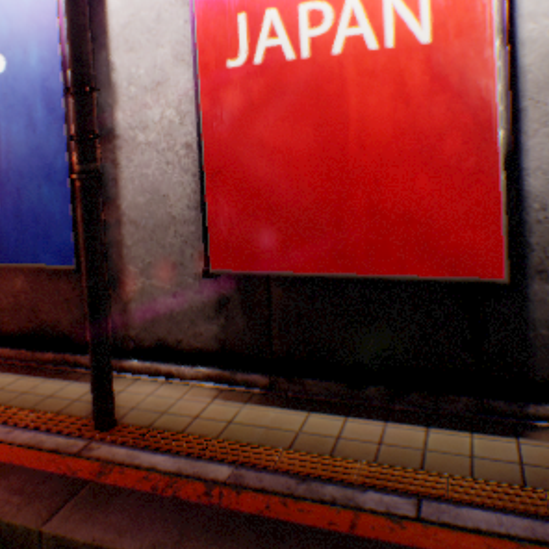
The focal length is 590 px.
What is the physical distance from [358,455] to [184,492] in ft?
4.73

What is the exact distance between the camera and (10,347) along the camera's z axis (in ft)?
24.7

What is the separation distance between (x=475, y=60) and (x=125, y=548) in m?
4.36

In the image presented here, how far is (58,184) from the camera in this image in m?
6.15

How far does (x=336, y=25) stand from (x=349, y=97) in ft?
2.10

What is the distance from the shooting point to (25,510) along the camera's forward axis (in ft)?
14.7

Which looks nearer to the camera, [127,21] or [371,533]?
[371,533]

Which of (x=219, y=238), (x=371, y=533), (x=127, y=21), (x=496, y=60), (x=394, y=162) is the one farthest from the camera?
(x=127, y=21)

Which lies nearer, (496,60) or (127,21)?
(496,60)

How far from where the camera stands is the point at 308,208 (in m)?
5.40

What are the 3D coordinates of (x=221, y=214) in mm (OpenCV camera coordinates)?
(-529, -605, 5667)

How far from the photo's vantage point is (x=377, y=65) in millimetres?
4945

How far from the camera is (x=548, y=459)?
517 cm

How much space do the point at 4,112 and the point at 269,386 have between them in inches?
165

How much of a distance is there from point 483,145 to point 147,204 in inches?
141

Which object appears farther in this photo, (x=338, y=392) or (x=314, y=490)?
(x=338, y=392)

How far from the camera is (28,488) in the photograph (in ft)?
15.6

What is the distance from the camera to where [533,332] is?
18.9 ft

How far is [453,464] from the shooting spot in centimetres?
509

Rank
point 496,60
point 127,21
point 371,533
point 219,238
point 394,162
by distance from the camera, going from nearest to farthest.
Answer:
point 371,533 < point 496,60 < point 394,162 < point 219,238 < point 127,21

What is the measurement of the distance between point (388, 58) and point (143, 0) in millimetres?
2945

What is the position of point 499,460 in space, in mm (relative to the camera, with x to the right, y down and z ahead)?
(1684, 1364, 5146)

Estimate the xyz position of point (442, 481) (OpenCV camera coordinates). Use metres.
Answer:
(1.17, 1.44, 4.83)
